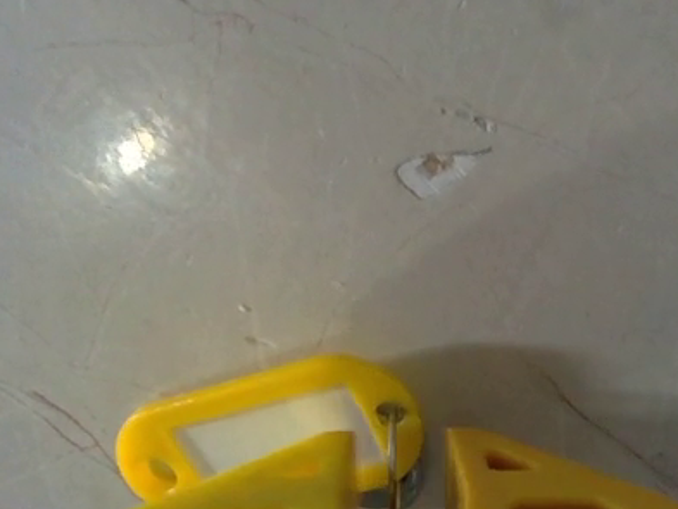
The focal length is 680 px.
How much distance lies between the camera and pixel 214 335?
9.9 centimetres

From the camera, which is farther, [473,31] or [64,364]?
[64,364]

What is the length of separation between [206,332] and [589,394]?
0.054 metres

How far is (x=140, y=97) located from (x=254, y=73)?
0.052 ft

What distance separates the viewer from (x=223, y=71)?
0.085 meters

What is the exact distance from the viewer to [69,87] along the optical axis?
0.090 metres

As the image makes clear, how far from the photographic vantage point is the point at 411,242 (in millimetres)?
88

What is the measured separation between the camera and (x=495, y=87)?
0.078 m

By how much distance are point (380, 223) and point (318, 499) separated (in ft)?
0.111

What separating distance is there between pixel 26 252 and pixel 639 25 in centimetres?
8.7

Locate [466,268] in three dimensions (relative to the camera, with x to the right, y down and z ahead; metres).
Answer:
(0.017, 0.002, 0.088)

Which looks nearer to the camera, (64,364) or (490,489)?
(490,489)

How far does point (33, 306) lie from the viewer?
0.104 meters

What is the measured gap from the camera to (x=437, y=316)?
0.091 m

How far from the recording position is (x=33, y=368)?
0.108m

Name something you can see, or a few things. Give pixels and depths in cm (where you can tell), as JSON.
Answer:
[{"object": "yellow key tag", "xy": [251, 421], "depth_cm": 10.4}, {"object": "small metal ring", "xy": [397, 473]}]

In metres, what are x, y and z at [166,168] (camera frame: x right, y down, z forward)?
(-0.023, -0.011, 0.091)
